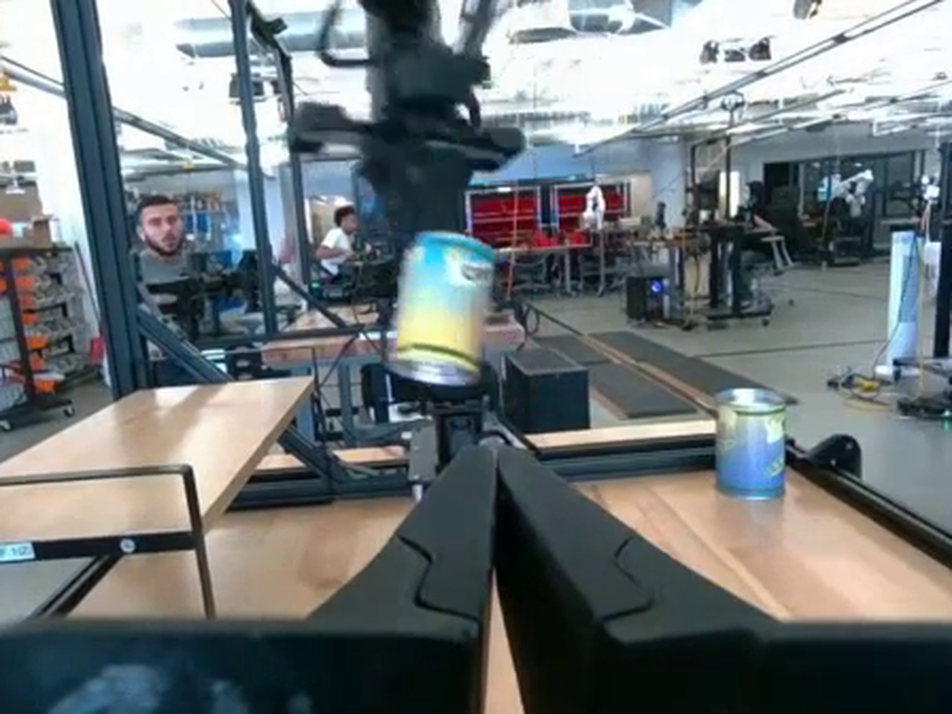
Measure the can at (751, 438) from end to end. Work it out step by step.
Actual span ≈ 11.0 cm
Opposite edges: (751, 389), (751, 498)
Span in the image = 498 - 389 = 109 px
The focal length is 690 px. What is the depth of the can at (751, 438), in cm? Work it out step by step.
Distance from the camera = focal length × actual span / span in the image = 690 × 11.0 / 109 = 69.6 cm
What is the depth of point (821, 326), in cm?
538.4
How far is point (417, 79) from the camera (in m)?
0.493
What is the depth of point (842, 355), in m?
4.839
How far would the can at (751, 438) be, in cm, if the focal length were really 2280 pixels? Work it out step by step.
Distance from the camera = focal length × actual span / span in the image = 2280 × 11.0 / 109 = 230.1 cm
